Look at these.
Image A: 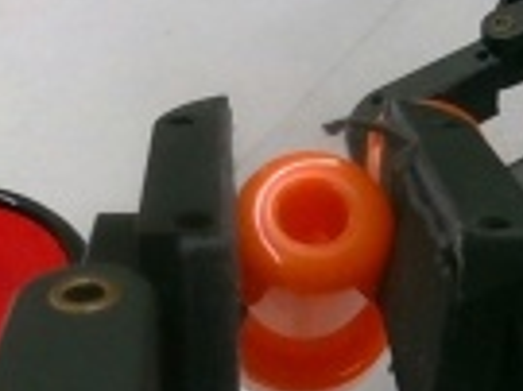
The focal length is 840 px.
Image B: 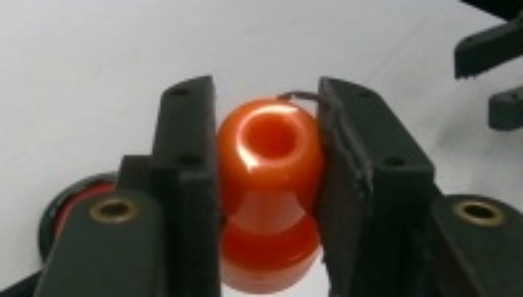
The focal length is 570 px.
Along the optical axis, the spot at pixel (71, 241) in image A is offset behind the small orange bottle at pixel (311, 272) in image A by 5.0 inches.
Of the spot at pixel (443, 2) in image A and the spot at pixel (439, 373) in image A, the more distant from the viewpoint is the spot at pixel (443, 2) in image A.
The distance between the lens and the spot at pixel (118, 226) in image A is 3.6 inches.
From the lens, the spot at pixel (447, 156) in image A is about 3.7 inches away.
